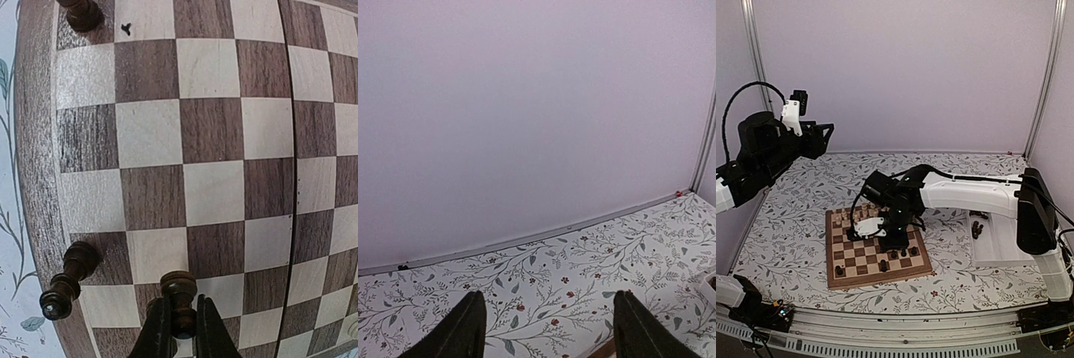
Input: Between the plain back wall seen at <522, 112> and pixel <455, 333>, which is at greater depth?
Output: Between the plain back wall seen at <522, 112> and pixel <455, 333>, the object deeper in the scene is the plain back wall seen at <522, 112>.
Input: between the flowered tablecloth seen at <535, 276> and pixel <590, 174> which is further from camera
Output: Comparing how far the flowered tablecloth seen at <535, 276> and pixel <590, 174> are from the camera, the farther is pixel <590, 174>.
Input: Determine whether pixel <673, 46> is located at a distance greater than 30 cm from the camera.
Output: Yes
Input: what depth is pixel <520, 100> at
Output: From the lens, pixel <520, 100> is about 49.4 cm away.
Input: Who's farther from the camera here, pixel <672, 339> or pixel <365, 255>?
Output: In this photo, of pixel <672, 339> and pixel <365, 255>, the more distant one is pixel <365, 255>.
